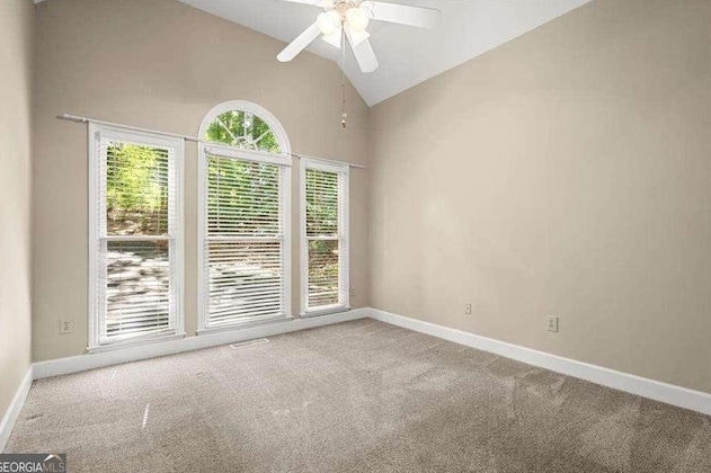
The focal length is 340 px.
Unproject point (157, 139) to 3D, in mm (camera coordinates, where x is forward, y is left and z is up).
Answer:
(3269, 1892, 929)

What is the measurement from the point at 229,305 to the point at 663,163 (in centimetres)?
397

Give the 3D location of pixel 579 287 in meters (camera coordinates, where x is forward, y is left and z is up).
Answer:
(2.85, -1.86, -0.43)

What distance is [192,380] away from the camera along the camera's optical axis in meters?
2.76

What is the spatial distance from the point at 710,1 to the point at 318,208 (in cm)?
373

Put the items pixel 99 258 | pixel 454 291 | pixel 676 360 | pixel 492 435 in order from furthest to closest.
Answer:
1. pixel 454 291
2. pixel 99 258
3. pixel 676 360
4. pixel 492 435

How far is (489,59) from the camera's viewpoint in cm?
347

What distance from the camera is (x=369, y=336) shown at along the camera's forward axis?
397cm

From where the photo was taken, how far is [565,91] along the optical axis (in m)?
2.92

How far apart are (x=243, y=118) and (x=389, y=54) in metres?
1.86

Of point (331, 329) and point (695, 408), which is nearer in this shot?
point (695, 408)

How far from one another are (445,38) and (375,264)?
9.27ft

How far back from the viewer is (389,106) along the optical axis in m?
4.62

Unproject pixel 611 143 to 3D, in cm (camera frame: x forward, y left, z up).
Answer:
(266, -198, 72)

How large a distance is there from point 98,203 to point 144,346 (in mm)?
1364

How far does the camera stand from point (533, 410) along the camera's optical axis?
227 centimetres

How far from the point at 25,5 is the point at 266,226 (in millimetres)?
2545

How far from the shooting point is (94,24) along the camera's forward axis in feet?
9.75

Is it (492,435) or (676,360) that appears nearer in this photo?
(492,435)

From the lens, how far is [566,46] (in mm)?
2907

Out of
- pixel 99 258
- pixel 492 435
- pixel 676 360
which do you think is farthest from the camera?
pixel 99 258

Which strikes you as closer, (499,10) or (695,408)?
(695,408)

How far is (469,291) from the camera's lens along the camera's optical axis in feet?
12.0
